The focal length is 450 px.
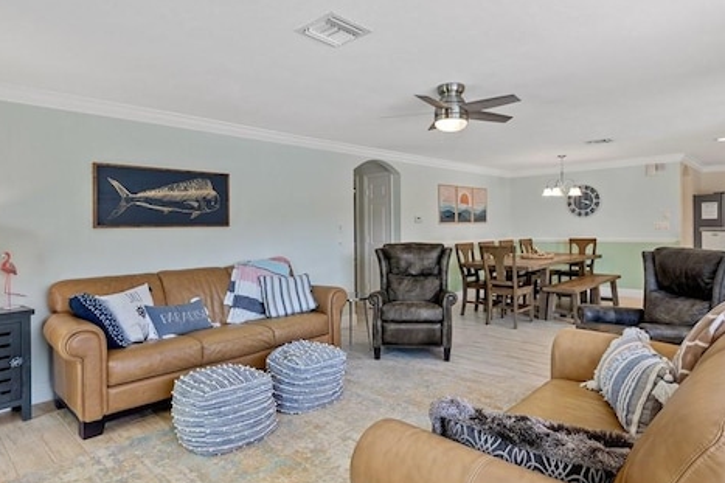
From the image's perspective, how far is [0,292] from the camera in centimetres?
326

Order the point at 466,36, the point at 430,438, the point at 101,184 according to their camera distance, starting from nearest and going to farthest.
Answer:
the point at 430,438 → the point at 466,36 → the point at 101,184

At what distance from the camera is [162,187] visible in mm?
4045

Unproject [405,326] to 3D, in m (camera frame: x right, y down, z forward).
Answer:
(0.41, 0.80, 4.22)

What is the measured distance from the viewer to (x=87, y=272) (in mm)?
3656

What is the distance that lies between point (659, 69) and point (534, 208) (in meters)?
5.74

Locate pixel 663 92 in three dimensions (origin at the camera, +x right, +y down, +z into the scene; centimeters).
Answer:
(239, -118, 347)

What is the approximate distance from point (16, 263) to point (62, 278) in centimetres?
31

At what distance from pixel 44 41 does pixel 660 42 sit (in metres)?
3.42

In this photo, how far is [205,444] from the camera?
252cm

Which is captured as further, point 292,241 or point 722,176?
point 722,176

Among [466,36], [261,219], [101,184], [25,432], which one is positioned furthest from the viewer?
[261,219]

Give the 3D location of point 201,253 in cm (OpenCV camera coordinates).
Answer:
(-152, 12, 432)

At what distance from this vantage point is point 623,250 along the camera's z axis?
7446 mm

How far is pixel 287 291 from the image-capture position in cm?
410

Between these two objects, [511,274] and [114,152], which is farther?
[511,274]

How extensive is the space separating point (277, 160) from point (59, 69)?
2.22 metres

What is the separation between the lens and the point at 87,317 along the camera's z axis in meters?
3.06

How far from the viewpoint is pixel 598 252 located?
775 centimetres

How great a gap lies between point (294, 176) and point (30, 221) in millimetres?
2425

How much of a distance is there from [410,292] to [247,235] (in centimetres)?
176

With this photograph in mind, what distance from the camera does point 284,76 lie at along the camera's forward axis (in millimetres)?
3071
